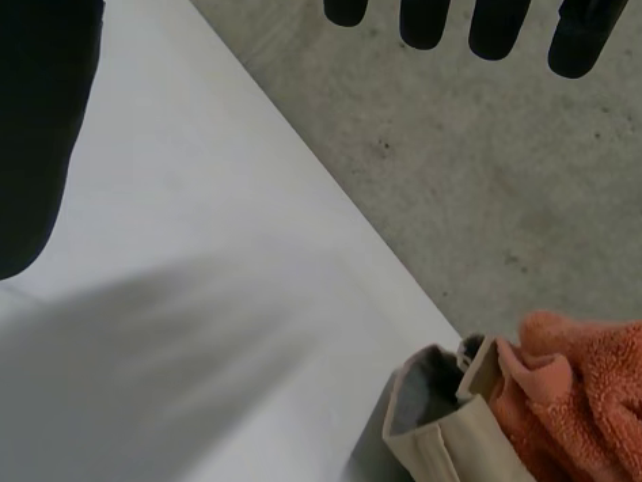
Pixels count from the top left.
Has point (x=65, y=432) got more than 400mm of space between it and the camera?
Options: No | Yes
No
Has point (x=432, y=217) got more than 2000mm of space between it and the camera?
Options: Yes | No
No
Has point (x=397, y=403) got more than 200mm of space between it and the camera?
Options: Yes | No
Yes
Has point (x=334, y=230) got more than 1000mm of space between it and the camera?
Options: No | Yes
No
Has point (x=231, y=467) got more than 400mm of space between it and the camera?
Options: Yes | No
No
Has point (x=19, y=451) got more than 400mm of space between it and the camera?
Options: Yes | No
No
